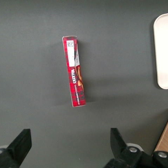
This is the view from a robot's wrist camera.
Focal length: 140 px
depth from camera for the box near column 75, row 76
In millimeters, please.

Looks like 423 millimeters.

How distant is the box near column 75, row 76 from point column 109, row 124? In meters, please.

Just about 0.267 meters.

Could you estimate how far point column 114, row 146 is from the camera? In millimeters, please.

Maybe 131 millimeters.

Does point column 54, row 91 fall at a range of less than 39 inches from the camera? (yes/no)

yes

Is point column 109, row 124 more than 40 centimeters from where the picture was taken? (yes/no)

yes

